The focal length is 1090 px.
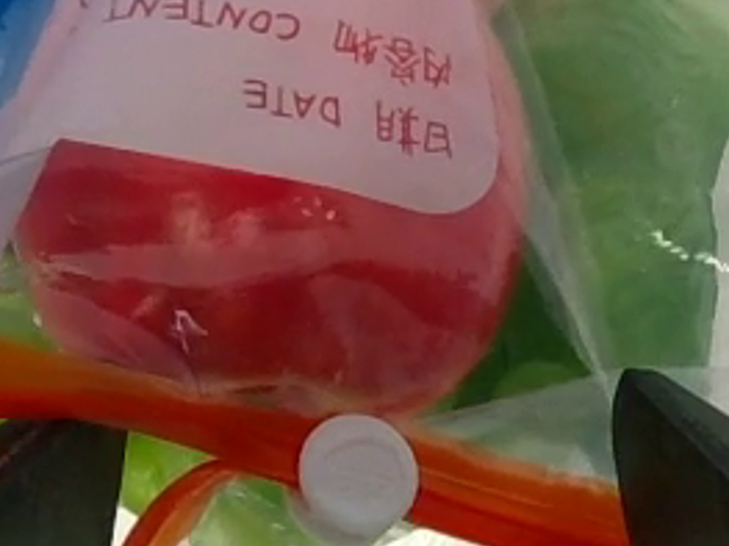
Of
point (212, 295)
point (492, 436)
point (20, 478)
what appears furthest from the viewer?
point (492, 436)

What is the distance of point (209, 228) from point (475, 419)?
5.1cm

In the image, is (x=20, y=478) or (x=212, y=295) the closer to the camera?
(x=20, y=478)

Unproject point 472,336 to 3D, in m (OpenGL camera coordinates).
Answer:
(0.015, -0.009, -0.148)

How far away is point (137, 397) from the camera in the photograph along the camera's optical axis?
0.413ft

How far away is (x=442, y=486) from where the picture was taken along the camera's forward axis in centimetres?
14.2

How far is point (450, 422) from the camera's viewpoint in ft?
0.50

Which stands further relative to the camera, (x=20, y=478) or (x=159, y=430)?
(x=159, y=430)

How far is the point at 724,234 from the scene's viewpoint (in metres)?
0.31

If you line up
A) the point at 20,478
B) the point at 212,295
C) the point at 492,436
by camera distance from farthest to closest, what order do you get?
the point at 492,436 > the point at 212,295 > the point at 20,478

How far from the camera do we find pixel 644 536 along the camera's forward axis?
0.443 ft

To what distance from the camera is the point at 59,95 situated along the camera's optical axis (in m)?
0.13

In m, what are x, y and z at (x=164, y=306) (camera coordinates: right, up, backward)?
(-0.023, -0.004, -0.126)

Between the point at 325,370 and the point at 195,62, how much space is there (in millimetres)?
41

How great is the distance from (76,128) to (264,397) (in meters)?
0.04

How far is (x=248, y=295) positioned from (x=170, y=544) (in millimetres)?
46

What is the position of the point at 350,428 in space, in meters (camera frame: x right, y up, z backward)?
(-0.002, -0.019, -0.136)

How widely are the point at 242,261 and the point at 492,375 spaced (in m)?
0.05

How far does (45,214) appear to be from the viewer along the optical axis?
0.12 metres

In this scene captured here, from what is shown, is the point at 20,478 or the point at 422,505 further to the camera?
the point at 422,505

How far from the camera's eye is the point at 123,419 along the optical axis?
12.6 cm

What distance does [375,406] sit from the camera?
0.14 m

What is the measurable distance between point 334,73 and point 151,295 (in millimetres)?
36
